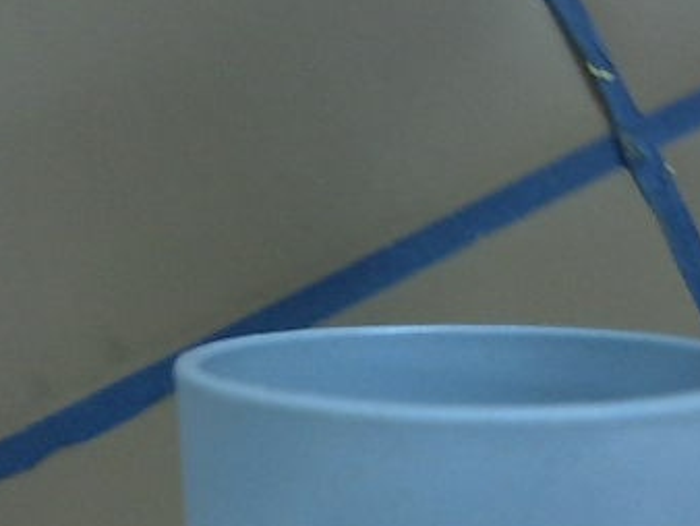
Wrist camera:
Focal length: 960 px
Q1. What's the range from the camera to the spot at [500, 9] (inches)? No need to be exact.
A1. 10 in

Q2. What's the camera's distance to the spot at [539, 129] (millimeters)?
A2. 261 mm

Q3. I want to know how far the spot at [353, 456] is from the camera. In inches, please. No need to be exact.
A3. 4 in

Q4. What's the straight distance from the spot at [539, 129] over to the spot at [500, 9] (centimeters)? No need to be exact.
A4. 3 cm

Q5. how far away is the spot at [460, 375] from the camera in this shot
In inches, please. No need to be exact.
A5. 7 in

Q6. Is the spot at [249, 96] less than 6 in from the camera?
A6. no

